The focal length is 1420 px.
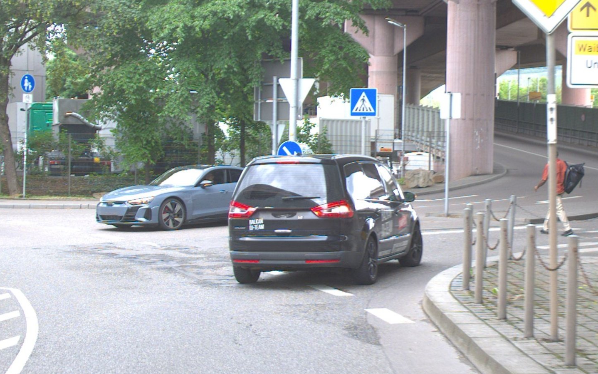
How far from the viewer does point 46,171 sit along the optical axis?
171 ft

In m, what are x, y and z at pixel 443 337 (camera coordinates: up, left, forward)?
(-1.40, -1.35, 13.25)

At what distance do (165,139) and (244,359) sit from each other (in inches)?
1586

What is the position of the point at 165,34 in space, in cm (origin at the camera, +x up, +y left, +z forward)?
(468, 411, 4406)

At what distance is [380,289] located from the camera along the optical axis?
18.2 meters

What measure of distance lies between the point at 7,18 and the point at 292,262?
29966 millimetres

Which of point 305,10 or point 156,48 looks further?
point 156,48

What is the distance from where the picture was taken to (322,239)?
17768mm

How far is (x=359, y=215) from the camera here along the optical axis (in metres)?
17.9

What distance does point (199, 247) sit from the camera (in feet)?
85.9

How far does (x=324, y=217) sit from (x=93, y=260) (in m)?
6.76

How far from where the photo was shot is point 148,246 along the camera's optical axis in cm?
2637

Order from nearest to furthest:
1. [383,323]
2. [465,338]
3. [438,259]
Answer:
[465,338] → [383,323] → [438,259]

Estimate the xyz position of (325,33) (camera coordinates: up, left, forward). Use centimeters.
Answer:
(496, -86, 4653)

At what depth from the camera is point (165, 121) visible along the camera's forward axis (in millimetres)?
47669

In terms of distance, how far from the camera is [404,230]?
774 inches

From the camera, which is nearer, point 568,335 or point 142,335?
point 568,335

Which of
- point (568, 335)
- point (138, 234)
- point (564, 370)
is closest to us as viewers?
point (564, 370)

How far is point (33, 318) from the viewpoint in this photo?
15.2 m

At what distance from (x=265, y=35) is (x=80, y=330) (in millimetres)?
35200

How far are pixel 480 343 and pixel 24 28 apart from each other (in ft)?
122

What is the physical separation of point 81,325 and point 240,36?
29.8 meters

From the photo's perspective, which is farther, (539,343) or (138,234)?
(138,234)
